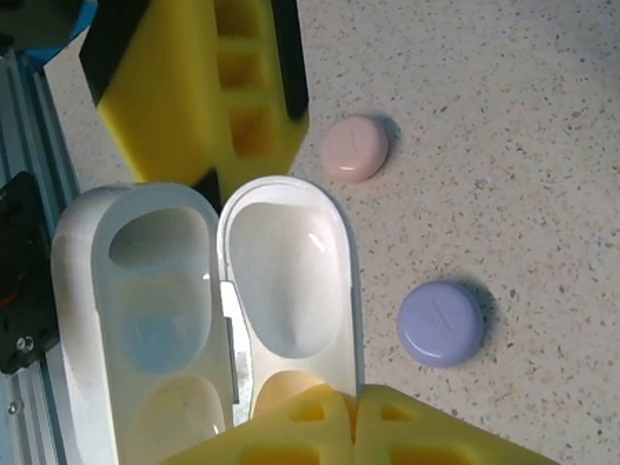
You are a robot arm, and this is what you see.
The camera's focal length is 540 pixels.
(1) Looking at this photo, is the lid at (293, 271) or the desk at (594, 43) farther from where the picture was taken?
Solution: desk
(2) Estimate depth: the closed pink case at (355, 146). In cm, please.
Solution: 36.5
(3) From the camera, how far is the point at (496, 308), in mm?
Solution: 304
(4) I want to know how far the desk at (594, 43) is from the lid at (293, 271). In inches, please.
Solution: 13.0
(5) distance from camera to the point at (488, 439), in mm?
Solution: 70
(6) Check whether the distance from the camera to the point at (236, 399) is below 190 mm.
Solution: yes
